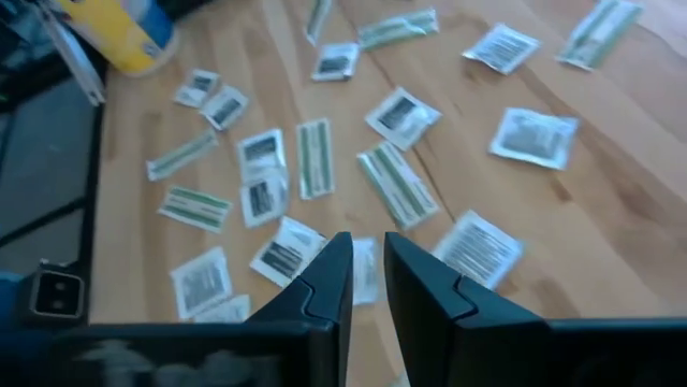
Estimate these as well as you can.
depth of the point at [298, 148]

36.5 cm

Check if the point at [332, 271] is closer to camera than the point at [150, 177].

yes

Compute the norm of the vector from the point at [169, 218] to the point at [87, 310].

11.7 cm

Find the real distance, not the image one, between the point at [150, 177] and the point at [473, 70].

37.8 cm

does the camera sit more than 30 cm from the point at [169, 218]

yes

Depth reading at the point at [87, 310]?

34.9 cm

